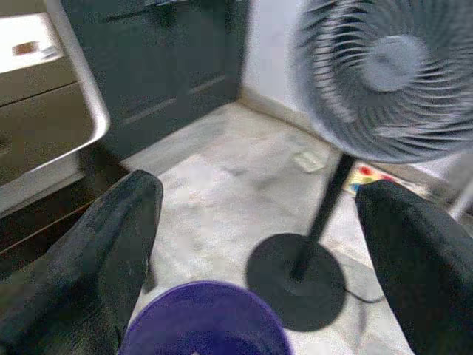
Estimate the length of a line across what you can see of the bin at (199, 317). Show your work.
Physical span ≈ 22.7 cm
Opposite edges: (136, 317), (276, 317)
Span in the image = 276 − 136 = 140 px
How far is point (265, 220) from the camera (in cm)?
100.3
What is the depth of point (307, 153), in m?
1.261
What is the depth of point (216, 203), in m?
1.043
